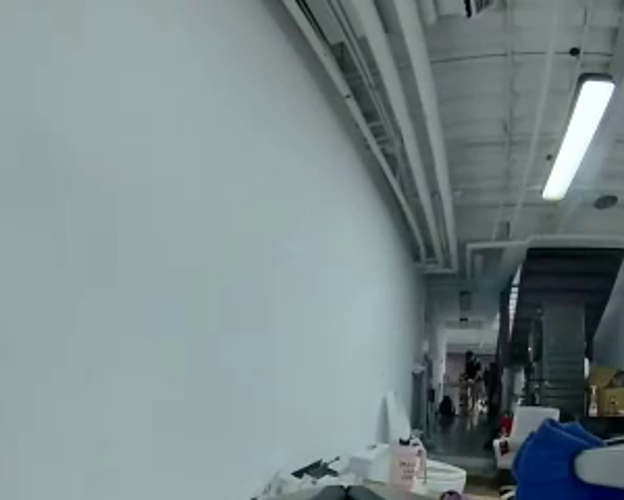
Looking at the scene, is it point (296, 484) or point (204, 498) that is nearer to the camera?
point (204, 498)

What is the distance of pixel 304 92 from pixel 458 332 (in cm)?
333.1

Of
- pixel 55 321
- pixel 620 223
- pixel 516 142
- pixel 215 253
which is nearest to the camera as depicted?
pixel 55 321

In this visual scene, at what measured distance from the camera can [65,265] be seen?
463mm

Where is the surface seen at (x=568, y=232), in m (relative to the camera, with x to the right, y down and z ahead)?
(2.504, -0.321, 2.607)

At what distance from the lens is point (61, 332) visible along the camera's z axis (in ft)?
1.428

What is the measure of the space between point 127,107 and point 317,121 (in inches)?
36.62

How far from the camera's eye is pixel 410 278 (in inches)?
114.27

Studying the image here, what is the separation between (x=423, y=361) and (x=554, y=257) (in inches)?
75.38

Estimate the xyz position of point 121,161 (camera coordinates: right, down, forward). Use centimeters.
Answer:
(-36.3, -18.5, 58.4)

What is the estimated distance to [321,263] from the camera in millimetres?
1311

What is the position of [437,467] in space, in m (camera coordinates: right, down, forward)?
(0.848, 1.430, 1.655)

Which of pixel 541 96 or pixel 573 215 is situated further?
pixel 573 215

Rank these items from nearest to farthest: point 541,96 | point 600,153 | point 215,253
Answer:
point 215,253 → point 541,96 → point 600,153

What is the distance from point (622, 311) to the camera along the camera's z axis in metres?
2.598

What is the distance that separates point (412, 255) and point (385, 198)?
978 mm

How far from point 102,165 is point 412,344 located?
2865 millimetres

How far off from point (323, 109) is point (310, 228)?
620 millimetres

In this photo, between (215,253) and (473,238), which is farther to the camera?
(473,238)

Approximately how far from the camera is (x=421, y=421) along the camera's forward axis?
9.012 ft

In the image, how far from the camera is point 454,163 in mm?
2383

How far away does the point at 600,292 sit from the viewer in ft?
8.949

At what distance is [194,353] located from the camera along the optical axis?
67.9 centimetres
